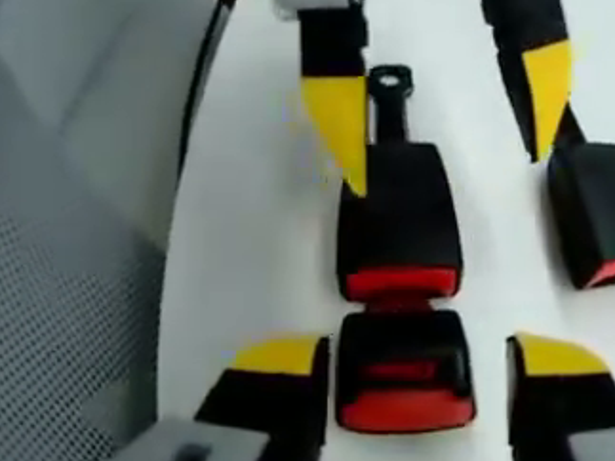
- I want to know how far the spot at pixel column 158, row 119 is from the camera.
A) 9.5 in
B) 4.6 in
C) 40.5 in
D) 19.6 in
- A
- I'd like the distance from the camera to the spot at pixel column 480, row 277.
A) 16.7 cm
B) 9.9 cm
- A
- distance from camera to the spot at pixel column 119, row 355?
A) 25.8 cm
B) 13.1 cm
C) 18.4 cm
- C
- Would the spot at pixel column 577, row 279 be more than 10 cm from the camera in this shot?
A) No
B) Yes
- B
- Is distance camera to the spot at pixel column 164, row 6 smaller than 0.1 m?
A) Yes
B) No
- B
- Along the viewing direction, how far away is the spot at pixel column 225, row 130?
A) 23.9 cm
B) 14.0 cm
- A
